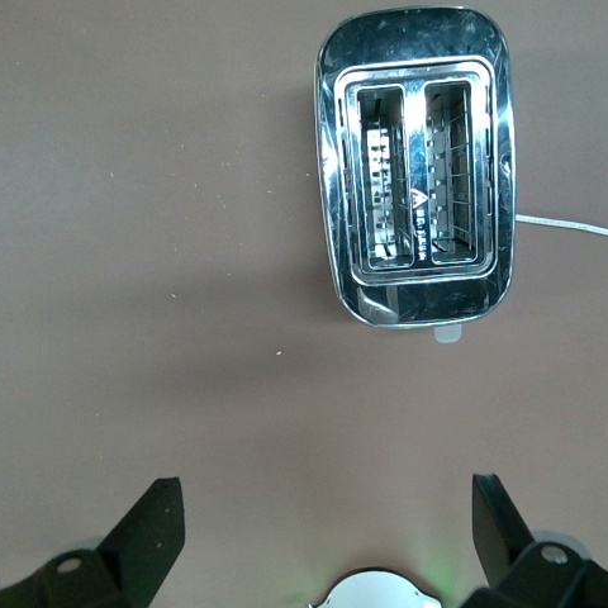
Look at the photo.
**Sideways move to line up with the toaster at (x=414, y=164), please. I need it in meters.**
0.055 right

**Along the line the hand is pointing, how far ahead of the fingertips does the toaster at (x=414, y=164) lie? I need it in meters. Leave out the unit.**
0.234

